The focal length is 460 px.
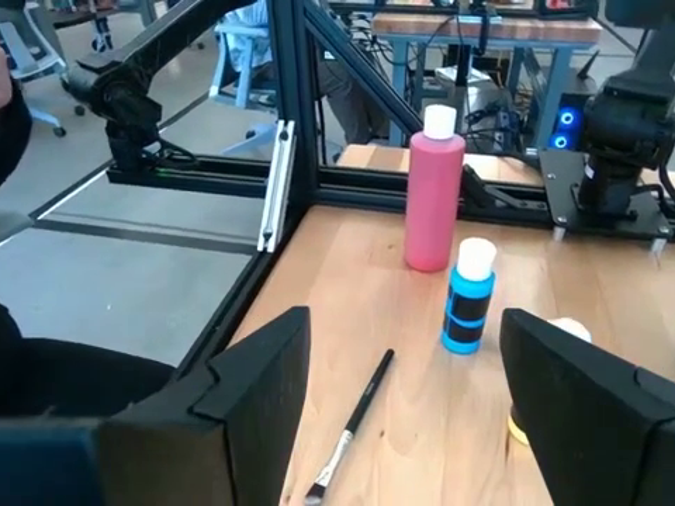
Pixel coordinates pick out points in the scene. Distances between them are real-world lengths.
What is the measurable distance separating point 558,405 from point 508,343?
0.89 inches

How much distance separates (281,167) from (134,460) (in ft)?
1.614

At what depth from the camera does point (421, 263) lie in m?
0.461

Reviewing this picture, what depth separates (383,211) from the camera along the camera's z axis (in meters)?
0.561

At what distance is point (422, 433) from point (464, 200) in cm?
29.6

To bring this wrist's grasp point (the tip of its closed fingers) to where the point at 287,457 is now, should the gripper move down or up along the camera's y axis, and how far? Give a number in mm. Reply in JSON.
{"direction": "down", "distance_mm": 22}

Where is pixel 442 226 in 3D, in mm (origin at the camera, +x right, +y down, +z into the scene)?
(102, -25, 436)

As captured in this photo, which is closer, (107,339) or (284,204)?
(284,204)

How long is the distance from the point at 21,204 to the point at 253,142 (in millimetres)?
1146

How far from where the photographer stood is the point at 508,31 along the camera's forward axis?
4.847 feet

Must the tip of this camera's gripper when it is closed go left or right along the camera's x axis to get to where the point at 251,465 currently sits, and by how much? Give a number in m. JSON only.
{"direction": "left", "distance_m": 0.031}

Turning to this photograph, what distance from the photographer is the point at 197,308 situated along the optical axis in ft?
5.370

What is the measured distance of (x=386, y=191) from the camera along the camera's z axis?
567 mm

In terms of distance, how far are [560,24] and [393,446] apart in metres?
1.625

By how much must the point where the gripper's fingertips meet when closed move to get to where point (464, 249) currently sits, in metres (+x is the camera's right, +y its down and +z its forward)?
(0.077, -0.020, 0.228)

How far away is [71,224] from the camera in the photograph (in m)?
2.107

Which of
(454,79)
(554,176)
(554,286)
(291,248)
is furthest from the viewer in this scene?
(454,79)

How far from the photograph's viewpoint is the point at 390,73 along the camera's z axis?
1745 mm

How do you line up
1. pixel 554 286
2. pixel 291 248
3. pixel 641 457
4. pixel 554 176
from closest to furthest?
pixel 641 457, pixel 554 286, pixel 291 248, pixel 554 176

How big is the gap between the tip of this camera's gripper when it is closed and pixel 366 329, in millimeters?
302

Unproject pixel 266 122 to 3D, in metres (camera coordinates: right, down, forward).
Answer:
(-0.417, -0.775, 2.746)

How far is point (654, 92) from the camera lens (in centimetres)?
40.9

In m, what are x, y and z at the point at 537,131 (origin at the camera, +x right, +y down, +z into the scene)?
(0.776, -0.471, 1.712)

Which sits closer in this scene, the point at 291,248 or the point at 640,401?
the point at 640,401

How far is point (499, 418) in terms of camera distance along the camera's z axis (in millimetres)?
328

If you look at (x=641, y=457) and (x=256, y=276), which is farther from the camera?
(x=256, y=276)

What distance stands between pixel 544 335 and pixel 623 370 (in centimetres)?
1.7
